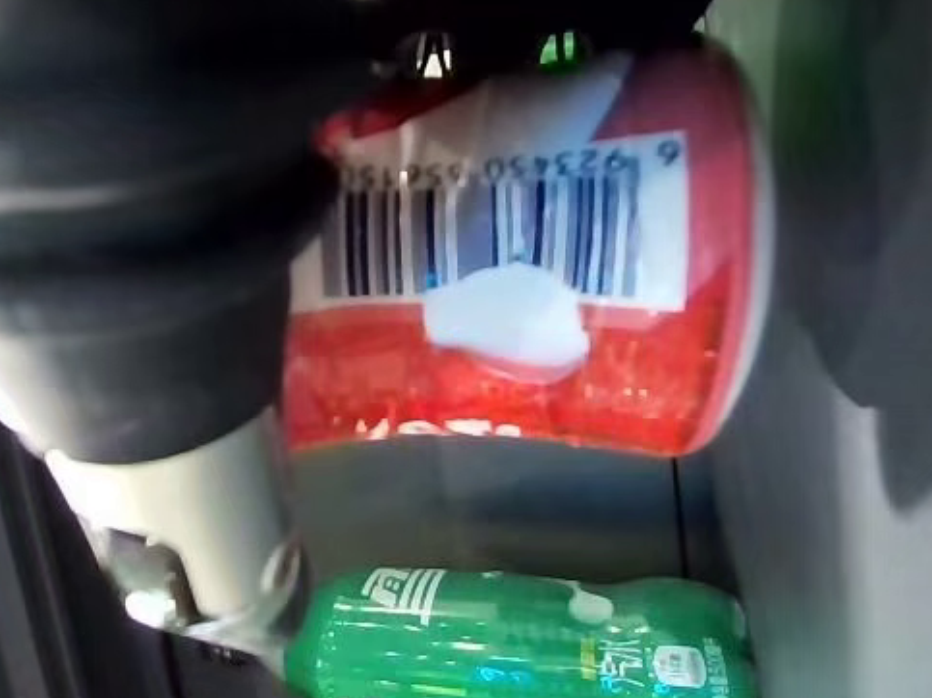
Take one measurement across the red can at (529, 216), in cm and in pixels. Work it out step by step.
Physical span ≈ 5.4 cm
Endpoints: (527, 437), (531, 76)
Span in the image = √((531 − 527)² + (437 − 76)²) = 361 px
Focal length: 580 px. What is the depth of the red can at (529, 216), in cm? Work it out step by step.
Depth = focal length × physical span / span in the image = 580 × 5.4 / 361 = 8.7 cm
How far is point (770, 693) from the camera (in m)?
0.174
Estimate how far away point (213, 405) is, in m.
0.066
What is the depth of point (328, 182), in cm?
6.6
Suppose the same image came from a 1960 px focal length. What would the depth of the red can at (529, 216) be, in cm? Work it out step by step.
Depth = focal length × physical span / span in the image = 1960 × 5.4 / 361 = 29.3 cm
